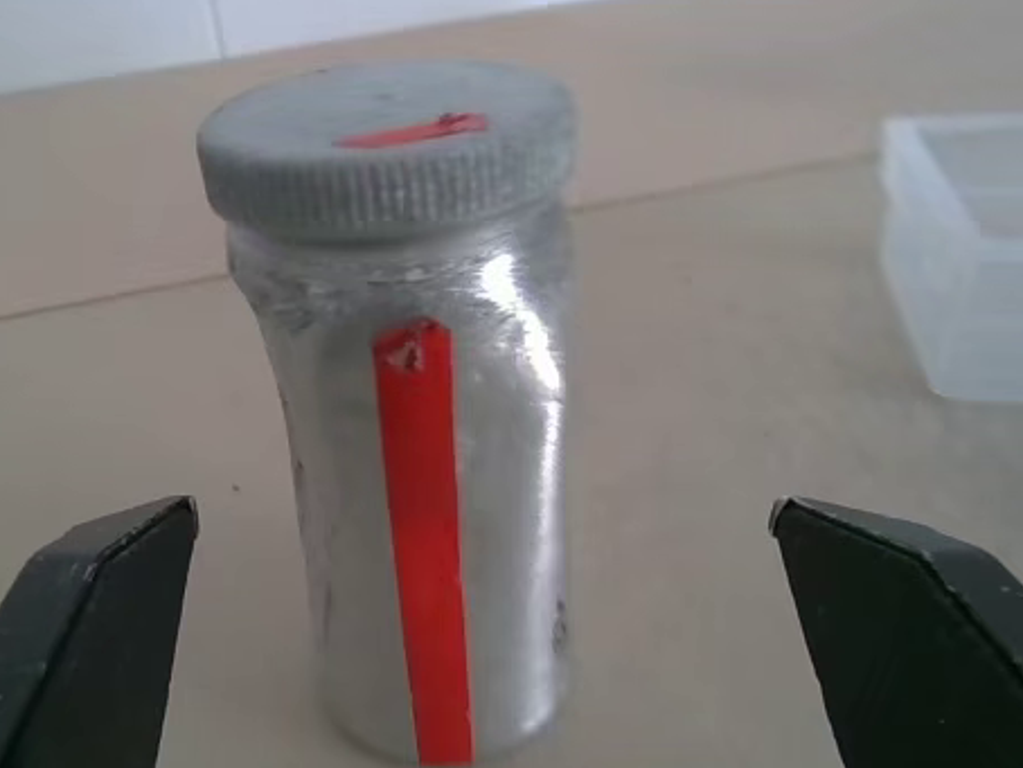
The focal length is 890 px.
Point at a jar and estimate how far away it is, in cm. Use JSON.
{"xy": [408, 415], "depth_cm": 12.6}
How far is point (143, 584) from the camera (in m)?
0.084
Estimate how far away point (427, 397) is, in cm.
12.4
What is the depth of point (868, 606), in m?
0.084
